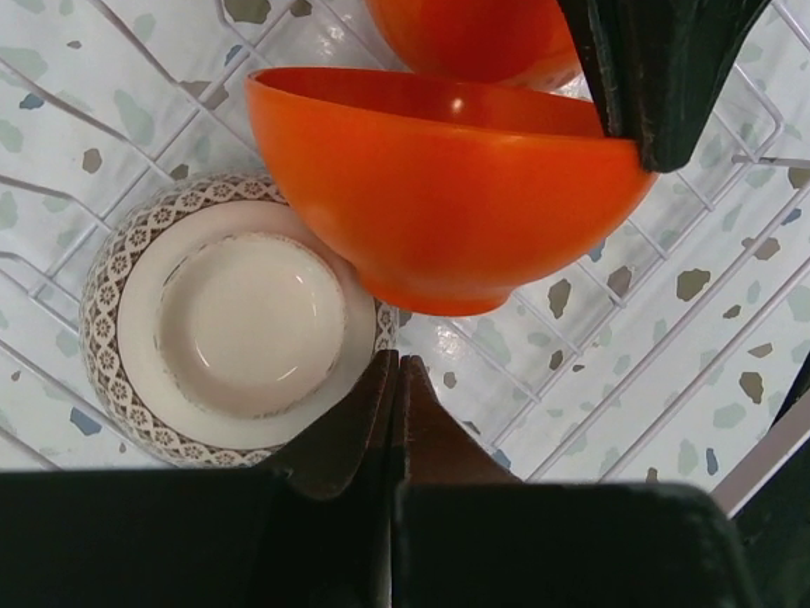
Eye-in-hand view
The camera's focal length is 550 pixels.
<question>Confirm or deny: the orange bowl seen at (459, 193) is wider than 11 centimeters. Reply YES or NO.</question>
<answer>NO.</answer>
<question>Say the depth of the patterned bowl seen at (229, 327). Report lengths in centimetres.</question>
<answer>About 15.4 centimeters.</answer>
<question>Which is the closer of the two, the orange bowl seen at (459, 193) or the dish rack?</question>
<answer>The orange bowl.</answer>
